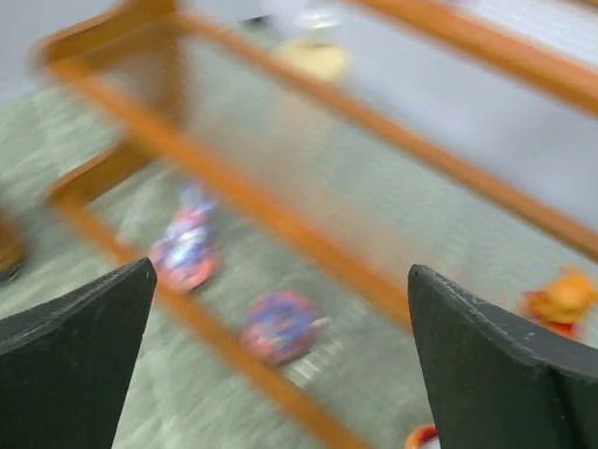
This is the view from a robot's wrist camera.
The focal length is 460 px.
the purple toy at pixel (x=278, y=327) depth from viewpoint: 13.7 inches
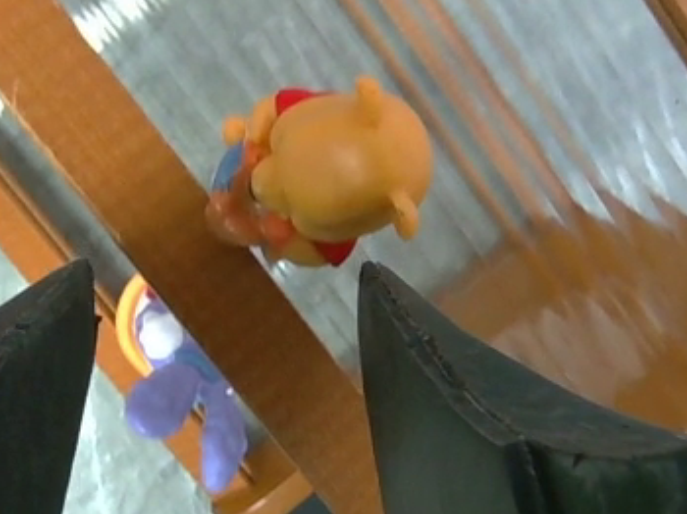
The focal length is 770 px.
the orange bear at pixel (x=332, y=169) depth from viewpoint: 4.4 inches
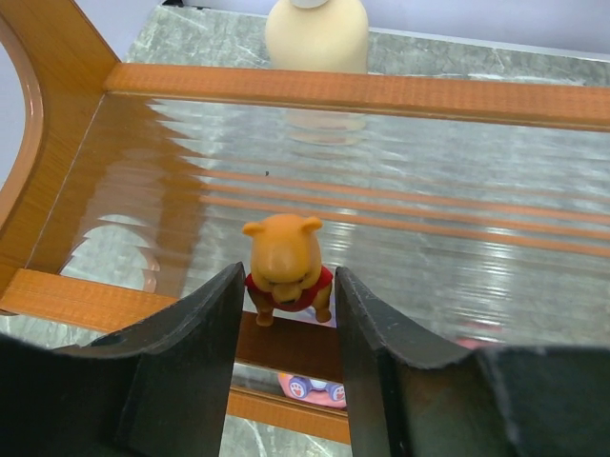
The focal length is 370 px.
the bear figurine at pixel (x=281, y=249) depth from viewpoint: 4.5 inches
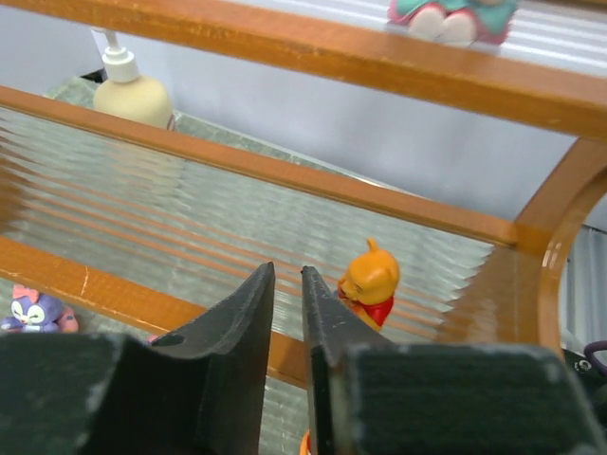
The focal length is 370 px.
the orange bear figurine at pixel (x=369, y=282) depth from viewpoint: 6.4 inches
